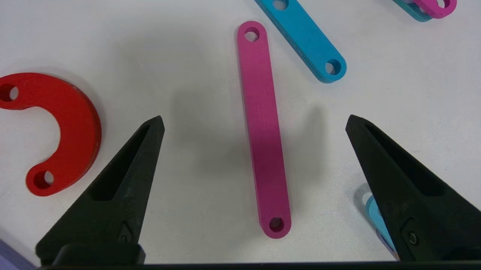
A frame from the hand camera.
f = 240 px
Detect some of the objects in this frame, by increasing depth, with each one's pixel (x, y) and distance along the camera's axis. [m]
red curved piece: [78, 120]; 0.131 m
pink piece with hole: [260, 105]; 0.142 m
light blue piece: [372, 207]; 0.143 m
light blue piece: [323, 59]; 0.146 m

